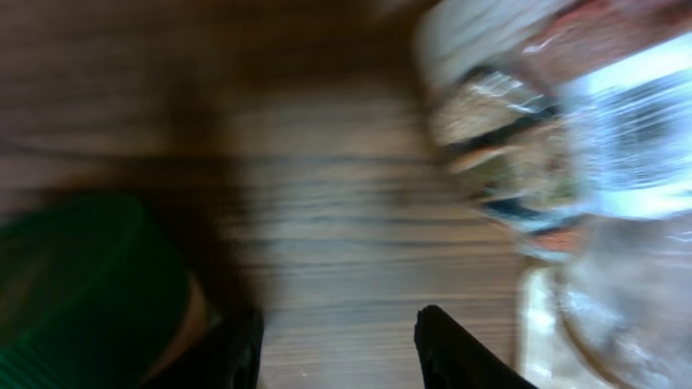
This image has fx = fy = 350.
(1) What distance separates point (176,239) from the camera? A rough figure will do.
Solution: Point (176,239) sits 4 inches from the camera.
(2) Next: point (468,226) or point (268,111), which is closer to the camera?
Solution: Of point (468,226) and point (268,111), the lower depth value goes to point (268,111).
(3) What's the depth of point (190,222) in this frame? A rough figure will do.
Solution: The distance between the lens and point (190,222) is 4 inches.
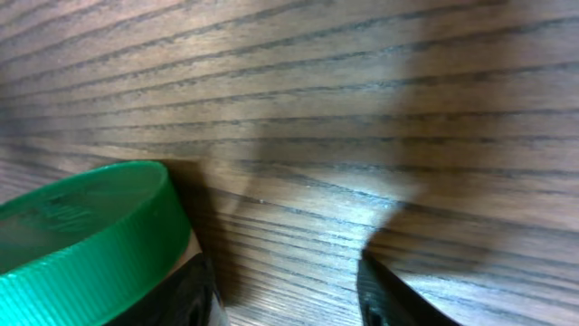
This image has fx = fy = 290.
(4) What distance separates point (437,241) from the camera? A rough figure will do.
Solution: Point (437,241) sits 3 inches from the camera.
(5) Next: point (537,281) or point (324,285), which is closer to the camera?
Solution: Of point (537,281) and point (324,285), the lower depth value goes to point (537,281).
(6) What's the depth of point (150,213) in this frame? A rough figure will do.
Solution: The distance between the lens and point (150,213) is 3 inches.
